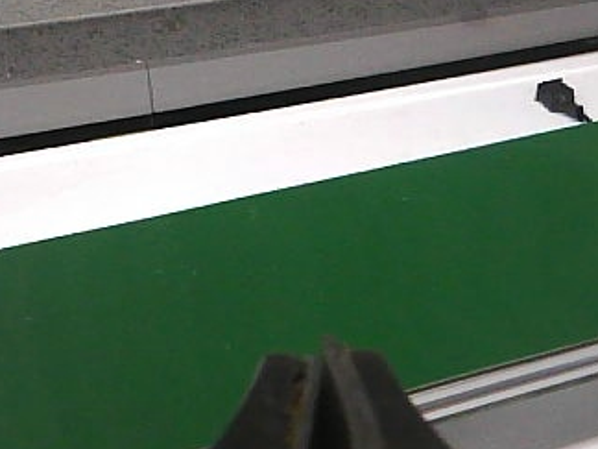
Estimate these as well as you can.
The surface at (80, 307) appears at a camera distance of 426 mm.
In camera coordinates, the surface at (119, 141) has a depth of 646 mm.
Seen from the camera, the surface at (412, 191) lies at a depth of 484 mm.
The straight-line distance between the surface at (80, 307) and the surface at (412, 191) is 182 mm.
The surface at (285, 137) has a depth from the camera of 645 mm.
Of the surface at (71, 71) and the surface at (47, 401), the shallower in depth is the surface at (47, 401).
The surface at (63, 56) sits 602 mm from the camera.
